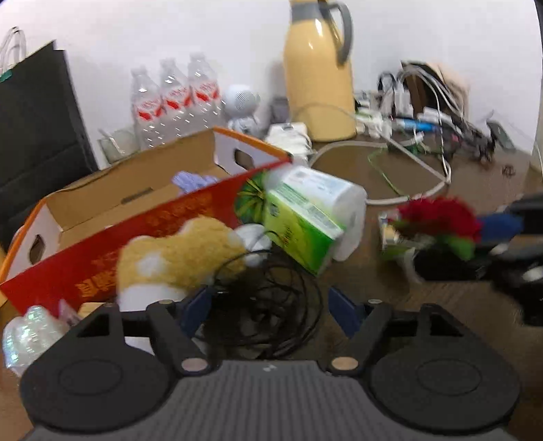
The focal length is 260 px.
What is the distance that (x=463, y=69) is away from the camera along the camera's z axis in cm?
95.9

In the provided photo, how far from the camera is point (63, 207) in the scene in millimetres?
316

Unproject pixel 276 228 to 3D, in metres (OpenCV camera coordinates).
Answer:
(0.004, 0.007, 0.211)

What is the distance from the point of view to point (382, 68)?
0.717 meters

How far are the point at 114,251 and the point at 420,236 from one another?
22.4 cm

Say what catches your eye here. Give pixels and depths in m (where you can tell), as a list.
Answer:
- black coiled cable (272, 282)
- yellow plush toy (183, 254): 0.167 m
- open cardboard box (111, 244): 0.188 m
- green tissue pack (306, 220): 0.180 m

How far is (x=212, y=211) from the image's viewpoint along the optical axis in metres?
0.229

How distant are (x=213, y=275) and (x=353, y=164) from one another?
294mm

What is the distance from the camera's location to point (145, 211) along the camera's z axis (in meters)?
0.192

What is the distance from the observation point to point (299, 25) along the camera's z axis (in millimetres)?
384

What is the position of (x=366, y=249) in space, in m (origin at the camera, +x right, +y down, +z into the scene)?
(0.086, 0.026, 0.221)

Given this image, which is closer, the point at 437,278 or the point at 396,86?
the point at 437,278

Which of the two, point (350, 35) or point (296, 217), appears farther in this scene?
point (350, 35)

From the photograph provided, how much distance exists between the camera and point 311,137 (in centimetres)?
48.4

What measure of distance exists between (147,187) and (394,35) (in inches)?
37.17

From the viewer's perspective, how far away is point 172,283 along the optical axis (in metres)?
0.155

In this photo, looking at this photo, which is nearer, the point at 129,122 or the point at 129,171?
the point at 129,171

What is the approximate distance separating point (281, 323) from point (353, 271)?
77mm
